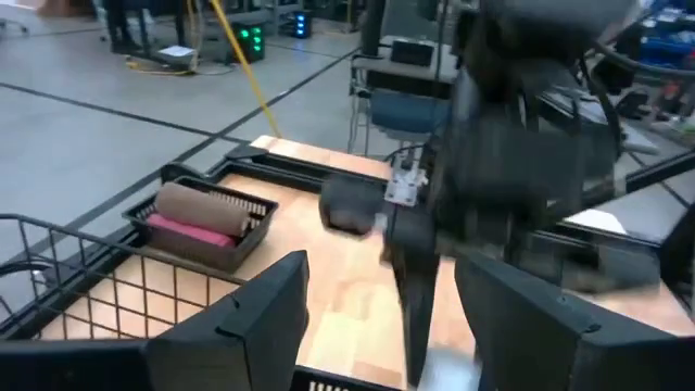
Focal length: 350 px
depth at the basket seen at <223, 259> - 42 cm
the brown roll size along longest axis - 11 cm
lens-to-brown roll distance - 42 cm
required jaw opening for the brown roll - 4 cm
